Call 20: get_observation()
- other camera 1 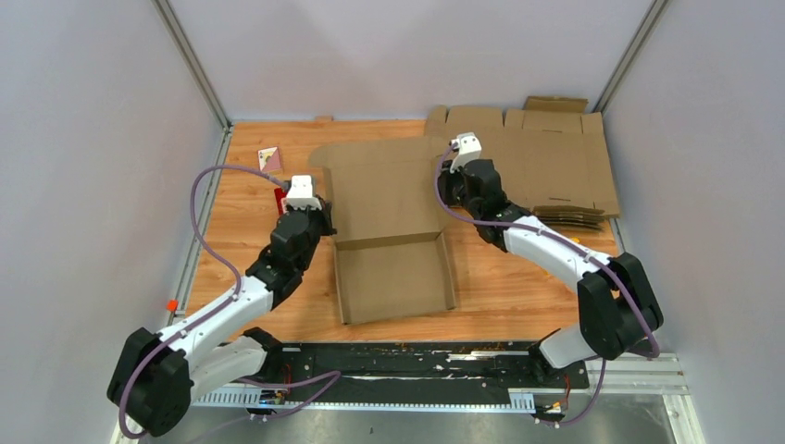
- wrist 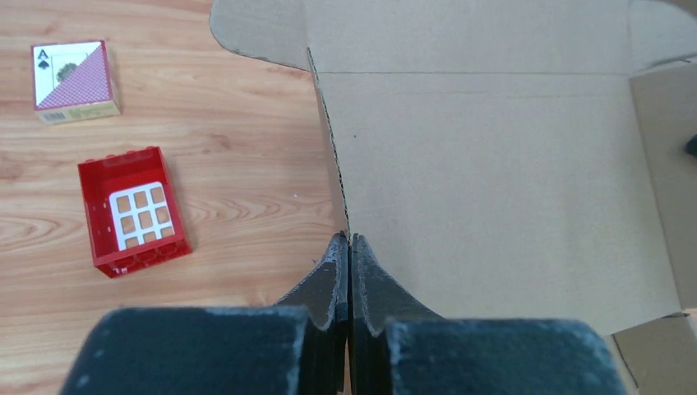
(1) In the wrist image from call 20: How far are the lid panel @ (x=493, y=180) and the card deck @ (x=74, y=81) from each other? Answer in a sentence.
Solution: The actual distance between the lid panel @ (x=493, y=180) and the card deck @ (x=74, y=81) is close to 399mm.
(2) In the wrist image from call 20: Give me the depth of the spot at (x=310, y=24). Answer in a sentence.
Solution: The spot at (x=310, y=24) lies at roughly 184mm from the camera.
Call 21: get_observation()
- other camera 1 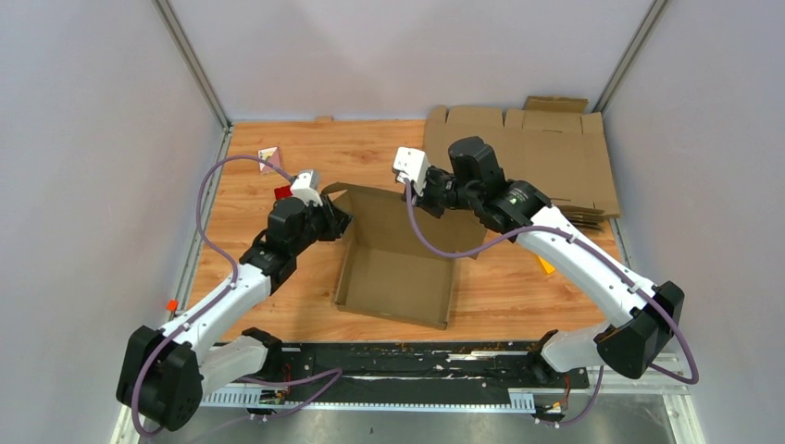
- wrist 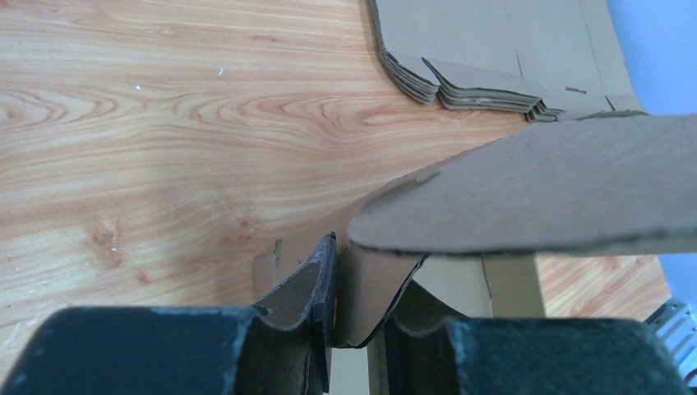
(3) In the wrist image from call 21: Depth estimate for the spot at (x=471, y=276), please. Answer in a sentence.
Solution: The z-distance from the camera to the spot at (x=471, y=276) is 376mm.
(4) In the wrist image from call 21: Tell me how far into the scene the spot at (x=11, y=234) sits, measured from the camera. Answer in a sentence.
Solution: The image puts the spot at (x=11, y=234) at a depth of 209mm.
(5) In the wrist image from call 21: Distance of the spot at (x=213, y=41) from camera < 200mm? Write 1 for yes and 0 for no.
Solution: 0
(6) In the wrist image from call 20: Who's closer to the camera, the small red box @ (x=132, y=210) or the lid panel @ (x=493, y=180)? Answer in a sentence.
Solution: Out of the small red box @ (x=132, y=210) and the lid panel @ (x=493, y=180), closest to the camera is the lid panel.
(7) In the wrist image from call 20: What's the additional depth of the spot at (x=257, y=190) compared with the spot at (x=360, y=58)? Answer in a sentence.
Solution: Measured from the camera, the spot at (x=257, y=190) sits behind the spot at (x=360, y=58) by 150mm.
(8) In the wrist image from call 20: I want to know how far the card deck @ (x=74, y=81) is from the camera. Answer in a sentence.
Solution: From the lens, the card deck @ (x=74, y=81) is about 347mm away.
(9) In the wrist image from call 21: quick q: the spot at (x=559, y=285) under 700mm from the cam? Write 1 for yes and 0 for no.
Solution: 1
